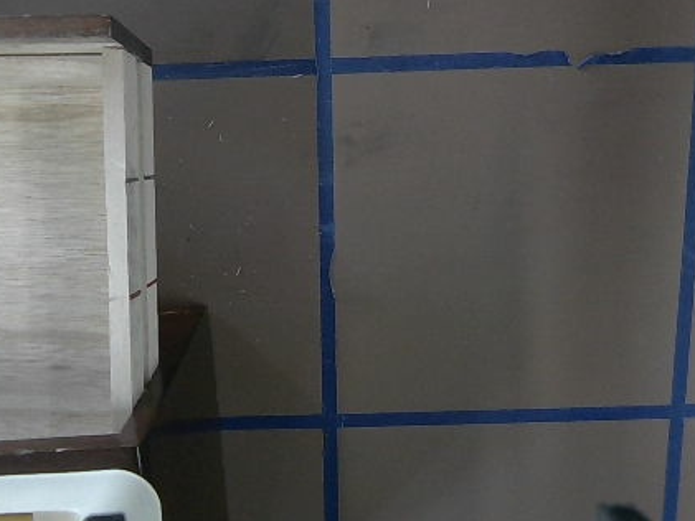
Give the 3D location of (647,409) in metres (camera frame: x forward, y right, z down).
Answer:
(0.540, 0.205, 0.102)

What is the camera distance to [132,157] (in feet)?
1.095

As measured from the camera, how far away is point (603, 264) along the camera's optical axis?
1.698 ft

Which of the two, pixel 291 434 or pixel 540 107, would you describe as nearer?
pixel 540 107

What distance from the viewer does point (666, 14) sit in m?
0.486

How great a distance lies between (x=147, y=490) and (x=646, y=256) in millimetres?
362

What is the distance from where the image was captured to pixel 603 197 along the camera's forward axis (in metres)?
0.508

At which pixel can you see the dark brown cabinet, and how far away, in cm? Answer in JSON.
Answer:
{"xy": [146, 411], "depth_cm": 33.9}

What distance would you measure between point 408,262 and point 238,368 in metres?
0.135

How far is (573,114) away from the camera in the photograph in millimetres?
496

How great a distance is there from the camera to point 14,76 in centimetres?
34.9

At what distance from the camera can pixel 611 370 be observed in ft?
1.749

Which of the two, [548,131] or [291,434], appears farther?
[291,434]

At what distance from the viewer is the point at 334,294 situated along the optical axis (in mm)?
511

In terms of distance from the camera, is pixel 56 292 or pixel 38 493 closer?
pixel 38 493

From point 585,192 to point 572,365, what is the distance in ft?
0.386

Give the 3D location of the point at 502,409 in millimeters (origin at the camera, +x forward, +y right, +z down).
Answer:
(535, 106, 102)

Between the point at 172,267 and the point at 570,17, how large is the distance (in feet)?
0.978
